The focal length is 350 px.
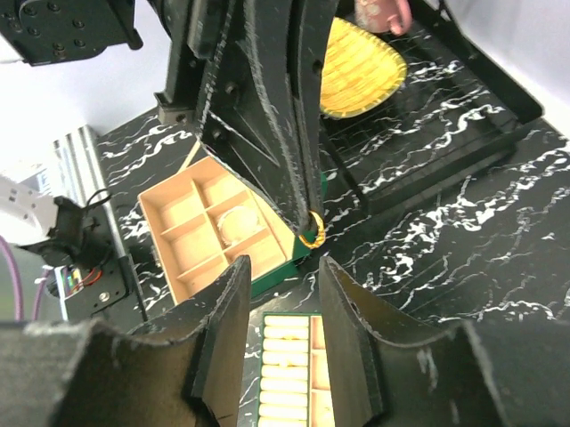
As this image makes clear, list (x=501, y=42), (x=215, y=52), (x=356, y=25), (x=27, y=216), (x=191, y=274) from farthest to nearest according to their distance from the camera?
(x=356, y=25), (x=501, y=42), (x=191, y=274), (x=27, y=216), (x=215, y=52)

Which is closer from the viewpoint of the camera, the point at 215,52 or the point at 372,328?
the point at 372,328

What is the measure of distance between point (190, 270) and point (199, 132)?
37.1cm

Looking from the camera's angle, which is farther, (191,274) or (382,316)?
(191,274)

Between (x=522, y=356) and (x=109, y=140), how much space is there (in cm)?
80.5

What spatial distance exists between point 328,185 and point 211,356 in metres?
0.520

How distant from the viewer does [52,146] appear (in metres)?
0.734

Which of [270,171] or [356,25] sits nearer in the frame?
[270,171]

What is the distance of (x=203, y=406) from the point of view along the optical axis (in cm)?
6.5

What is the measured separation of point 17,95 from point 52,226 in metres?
0.343

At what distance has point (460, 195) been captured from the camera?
1.731 feet

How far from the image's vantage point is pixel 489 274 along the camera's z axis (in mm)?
476

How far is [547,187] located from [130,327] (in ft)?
2.181

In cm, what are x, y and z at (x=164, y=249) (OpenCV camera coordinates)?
(-19.3, 5.0, 54.0)

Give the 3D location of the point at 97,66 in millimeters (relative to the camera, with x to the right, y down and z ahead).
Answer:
(-361, -286, 653)

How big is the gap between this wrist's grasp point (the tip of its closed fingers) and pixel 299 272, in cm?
38.5

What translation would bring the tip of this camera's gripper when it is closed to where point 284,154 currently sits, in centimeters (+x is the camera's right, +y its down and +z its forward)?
(0.0, -4.9, 1.7)

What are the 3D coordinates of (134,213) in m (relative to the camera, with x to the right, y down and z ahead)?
(-0.279, -0.006, 0.629)

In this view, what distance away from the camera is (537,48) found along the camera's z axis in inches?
20.78

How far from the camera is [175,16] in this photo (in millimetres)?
160

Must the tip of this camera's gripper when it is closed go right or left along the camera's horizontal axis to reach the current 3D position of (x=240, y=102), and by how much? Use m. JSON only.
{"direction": "left", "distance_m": 0.023}

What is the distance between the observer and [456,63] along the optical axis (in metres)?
0.622

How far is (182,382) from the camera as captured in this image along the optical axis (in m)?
0.053

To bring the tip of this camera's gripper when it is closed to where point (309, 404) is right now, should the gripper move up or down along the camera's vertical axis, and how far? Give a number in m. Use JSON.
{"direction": "down", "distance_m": 0.217}

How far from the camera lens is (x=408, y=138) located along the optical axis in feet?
1.912

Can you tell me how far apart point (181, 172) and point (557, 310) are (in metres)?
0.567

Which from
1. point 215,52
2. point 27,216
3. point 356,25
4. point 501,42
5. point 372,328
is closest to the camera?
point 372,328
